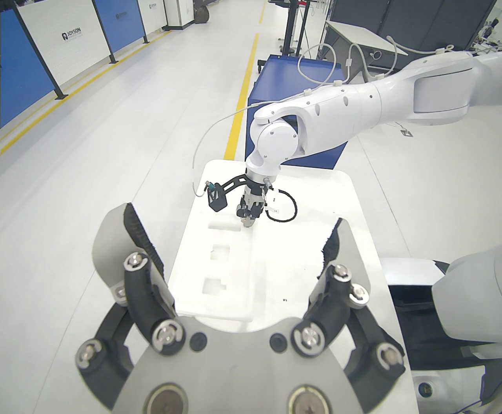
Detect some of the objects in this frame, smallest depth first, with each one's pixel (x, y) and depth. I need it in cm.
- grey desk: [369, 42]; 177.9 cm
- blue partition panel: [121, 20]; 316.5 cm
- white partition panel: [153, 13]; 404.5 cm
- black bag: [201, 15]; 519.8 cm

